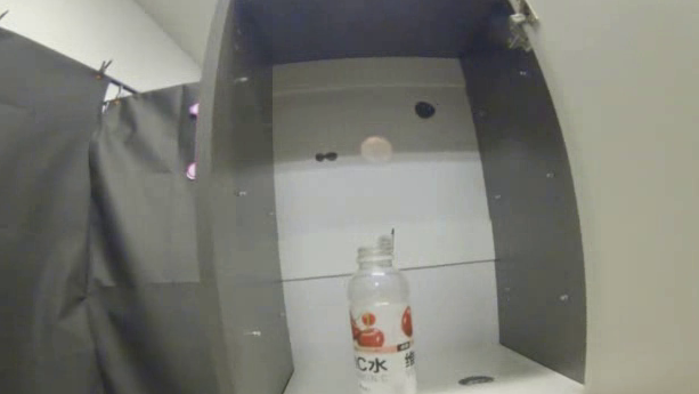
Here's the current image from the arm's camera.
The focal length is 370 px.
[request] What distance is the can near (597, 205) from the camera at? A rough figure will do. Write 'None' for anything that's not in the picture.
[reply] None
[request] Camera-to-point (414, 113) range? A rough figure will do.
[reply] 70 centimetres
